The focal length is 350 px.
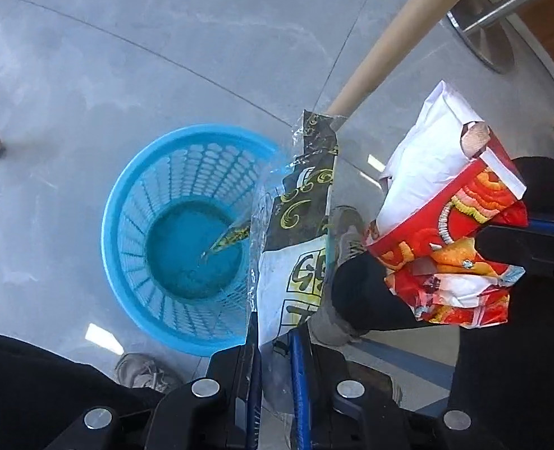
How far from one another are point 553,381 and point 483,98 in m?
1.153

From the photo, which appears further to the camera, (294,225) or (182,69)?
(182,69)

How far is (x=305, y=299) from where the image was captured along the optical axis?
0.110 metres

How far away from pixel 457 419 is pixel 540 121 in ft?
5.645

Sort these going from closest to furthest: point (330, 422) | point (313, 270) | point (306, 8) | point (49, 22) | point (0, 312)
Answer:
point (330, 422), point (313, 270), point (0, 312), point (49, 22), point (306, 8)

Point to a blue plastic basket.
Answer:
(137, 228)

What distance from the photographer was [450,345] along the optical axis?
31.22 inches

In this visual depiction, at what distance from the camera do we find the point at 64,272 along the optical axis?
535 mm

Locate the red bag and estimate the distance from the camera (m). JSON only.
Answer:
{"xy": [446, 228], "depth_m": 0.151}

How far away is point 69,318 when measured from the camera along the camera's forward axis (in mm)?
527

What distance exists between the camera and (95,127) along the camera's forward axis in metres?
0.587

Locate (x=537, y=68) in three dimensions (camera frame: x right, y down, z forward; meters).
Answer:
(1.381, -0.855, 1.313)

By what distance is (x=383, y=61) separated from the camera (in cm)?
42.1

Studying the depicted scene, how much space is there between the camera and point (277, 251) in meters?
0.118

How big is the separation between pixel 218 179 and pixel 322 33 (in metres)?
0.534

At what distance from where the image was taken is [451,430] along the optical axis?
0.200 ft

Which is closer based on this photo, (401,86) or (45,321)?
(45,321)

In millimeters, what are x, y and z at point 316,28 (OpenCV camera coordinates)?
(102, -511, 795)

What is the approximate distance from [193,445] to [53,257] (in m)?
0.609
